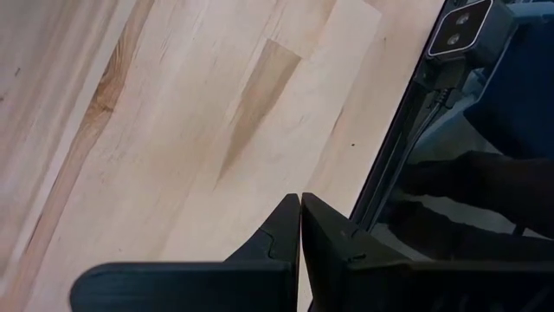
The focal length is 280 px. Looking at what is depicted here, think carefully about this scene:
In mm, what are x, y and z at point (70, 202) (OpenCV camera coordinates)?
(-150, 31, 199)

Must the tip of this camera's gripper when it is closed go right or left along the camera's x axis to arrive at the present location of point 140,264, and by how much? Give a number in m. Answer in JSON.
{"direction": "left", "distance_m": 0.028}

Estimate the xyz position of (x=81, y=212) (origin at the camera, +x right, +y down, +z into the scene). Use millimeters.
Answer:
(-143, 39, 202)

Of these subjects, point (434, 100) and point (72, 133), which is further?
point (434, 100)

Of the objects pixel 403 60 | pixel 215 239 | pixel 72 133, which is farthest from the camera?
pixel 403 60

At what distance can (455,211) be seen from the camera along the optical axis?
113.6 centimetres

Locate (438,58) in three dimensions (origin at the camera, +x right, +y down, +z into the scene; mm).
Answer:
(137, -86, 239)

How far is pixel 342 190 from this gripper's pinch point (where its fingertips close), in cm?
15.2

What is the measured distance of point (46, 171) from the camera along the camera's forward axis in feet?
0.634

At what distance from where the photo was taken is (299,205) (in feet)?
0.306

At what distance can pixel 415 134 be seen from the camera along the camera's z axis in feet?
0.818

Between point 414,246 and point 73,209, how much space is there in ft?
3.792

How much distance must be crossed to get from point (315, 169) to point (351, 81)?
0.272 ft

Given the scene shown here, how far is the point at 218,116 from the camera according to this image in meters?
0.219

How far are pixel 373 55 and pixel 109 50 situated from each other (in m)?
0.210

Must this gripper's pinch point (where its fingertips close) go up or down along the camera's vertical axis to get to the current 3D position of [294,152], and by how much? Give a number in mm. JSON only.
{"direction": "up", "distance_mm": 24}

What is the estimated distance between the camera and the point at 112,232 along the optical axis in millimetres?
208

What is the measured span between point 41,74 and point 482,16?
0.320 metres

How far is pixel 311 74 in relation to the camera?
23.4 centimetres

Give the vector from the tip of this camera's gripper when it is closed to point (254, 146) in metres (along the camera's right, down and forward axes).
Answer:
(-0.030, -0.029, 0.120)

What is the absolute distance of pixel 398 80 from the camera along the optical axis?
0.840ft

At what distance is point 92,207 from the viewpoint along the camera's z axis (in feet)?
0.666

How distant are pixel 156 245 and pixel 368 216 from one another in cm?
18.6

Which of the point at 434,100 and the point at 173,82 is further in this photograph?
the point at 434,100

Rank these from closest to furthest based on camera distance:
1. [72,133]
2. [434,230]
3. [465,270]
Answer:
1. [465,270]
2. [72,133]
3. [434,230]

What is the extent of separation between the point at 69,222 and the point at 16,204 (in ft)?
0.112

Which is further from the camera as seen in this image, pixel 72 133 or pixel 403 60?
pixel 403 60
